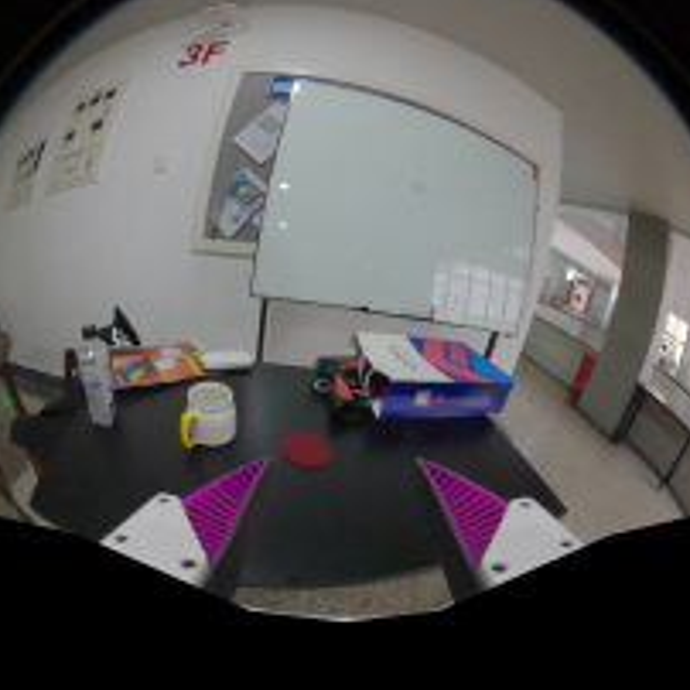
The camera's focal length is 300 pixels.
I'm wondering how far the large whiteboard seen at (394, 203) is from the pale yellow mug seen at (210, 415).
=> 94 centimetres.
What is the range offset of the spot at (473, 117) behind the dark table seen at (339, 534)?
=> 84 centimetres.
Which of the spot at (141, 257) and the pale yellow mug seen at (210, 415) is the camera farther from?
=> The spot at (141, 257).
Which is at less depth: the large whiteboard seen at (394, 203) or the spot at (175, 227)?
=> The large whiteboard seen at (394, 203).
Out of the spot at (233, 462) and the spot at (456, 128), which is closer in?
=> The spot at (233, 462).
depth check: the spot at (329, 104) beyond the spot at (384, 527)? (Y/N)
=> Y.
how far apart the dark table seen at (339, 534) and the spot at (329, 104)
=> 126 centimetres.
